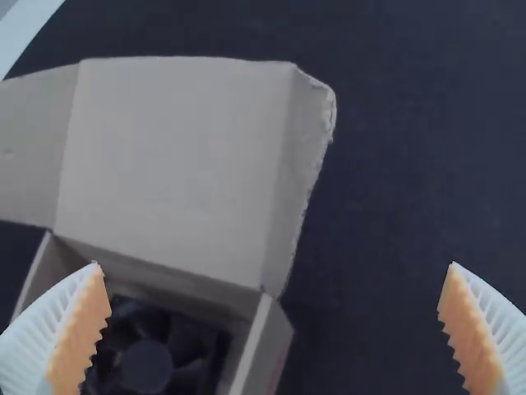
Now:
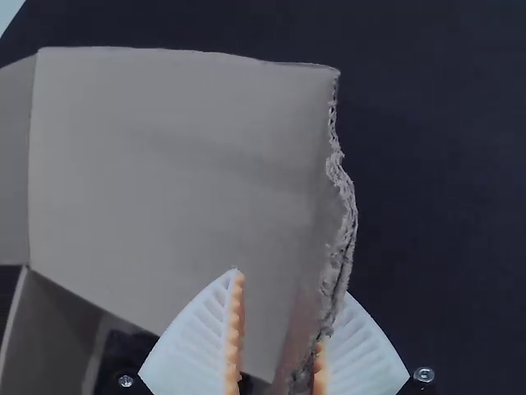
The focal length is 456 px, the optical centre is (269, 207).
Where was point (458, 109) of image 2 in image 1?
[392, 124]
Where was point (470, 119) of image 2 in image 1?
[402, 131]
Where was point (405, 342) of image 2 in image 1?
[358, 296]
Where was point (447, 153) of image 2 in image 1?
[383, 156]
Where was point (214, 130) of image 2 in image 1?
[212, 109]
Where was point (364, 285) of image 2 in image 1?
[321, 255]
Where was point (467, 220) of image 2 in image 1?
[402, 203]
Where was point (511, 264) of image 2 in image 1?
[442, 233]
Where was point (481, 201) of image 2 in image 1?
[412, 188]
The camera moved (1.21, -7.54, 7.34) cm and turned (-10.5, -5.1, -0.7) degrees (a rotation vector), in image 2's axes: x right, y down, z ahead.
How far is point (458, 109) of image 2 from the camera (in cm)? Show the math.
Same point in image 1: (392, 124)
Lens distortion: too large to triangulate
Depth ≈ 29.9 cm
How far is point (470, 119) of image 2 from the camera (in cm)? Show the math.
Same point in image 1: (402, 131)
Lens distortion: too large to triangulate
Depth ≈ 29.3 cm
